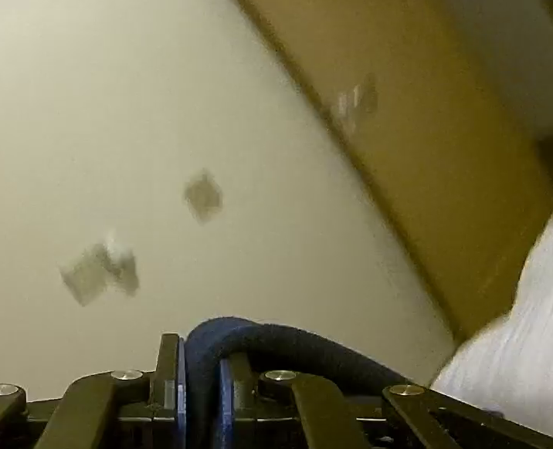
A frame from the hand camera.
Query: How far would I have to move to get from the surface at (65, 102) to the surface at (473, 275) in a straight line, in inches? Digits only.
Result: 52.1
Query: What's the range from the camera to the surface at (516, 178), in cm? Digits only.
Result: 195.8
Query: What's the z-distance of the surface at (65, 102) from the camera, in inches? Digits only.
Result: 49.6
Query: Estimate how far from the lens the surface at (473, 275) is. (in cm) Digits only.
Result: 177.7
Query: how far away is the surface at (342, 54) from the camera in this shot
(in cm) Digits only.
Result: 165.6
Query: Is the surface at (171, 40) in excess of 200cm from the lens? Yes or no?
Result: No.
